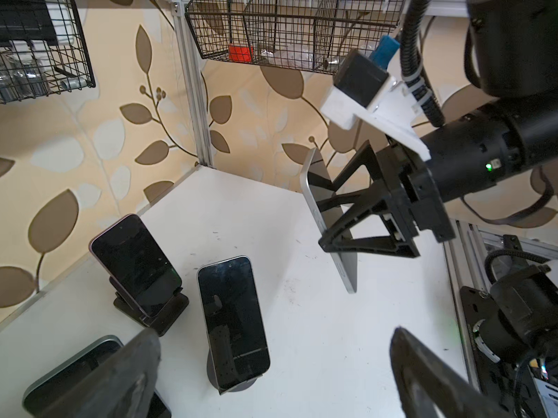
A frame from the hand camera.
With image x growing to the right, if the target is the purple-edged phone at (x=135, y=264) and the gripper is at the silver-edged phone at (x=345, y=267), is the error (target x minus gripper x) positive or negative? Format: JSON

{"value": "negative"}

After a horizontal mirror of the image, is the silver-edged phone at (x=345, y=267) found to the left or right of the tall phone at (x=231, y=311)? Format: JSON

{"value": "left"}

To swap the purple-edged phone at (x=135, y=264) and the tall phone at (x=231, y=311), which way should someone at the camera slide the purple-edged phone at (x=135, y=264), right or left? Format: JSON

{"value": "right"}

